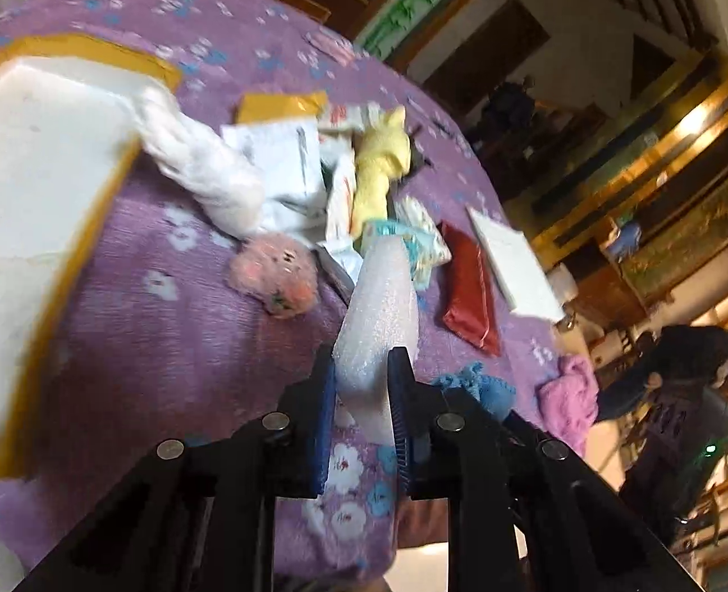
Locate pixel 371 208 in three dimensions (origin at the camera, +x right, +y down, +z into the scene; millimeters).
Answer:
(6, -69, 267)

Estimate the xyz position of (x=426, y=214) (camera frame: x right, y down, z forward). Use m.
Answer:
(0.062, -0.081, 0.335)

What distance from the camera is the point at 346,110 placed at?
0.295 m

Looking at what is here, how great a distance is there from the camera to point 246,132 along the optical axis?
0.762ft

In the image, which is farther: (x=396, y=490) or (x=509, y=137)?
(x=509, y=137)

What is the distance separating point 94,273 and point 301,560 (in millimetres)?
179

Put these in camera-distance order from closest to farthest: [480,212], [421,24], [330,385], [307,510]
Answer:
[330,385], [307,510], [480,212], [421,24]

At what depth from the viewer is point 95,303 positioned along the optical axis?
133 millimetres

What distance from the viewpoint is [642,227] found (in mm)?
2137

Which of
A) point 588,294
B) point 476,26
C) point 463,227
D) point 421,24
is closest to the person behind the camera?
point 463,227

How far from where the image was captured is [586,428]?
34.5 cm

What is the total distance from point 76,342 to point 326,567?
0.165 m

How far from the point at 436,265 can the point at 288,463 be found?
27.5cm

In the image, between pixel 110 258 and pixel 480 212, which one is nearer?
pixel 110 258

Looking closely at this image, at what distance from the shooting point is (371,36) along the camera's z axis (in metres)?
1.142

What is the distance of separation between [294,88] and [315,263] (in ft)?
0.951

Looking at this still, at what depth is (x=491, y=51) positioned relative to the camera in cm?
364.2

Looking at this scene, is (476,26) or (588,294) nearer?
(588,294)

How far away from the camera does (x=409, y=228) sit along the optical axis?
0.277m

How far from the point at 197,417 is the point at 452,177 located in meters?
0.527

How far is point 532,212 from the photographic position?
6.975 ft

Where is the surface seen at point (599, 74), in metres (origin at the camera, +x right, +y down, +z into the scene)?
(3.564, -3.222, 3.466)

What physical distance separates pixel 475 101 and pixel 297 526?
526.8cm
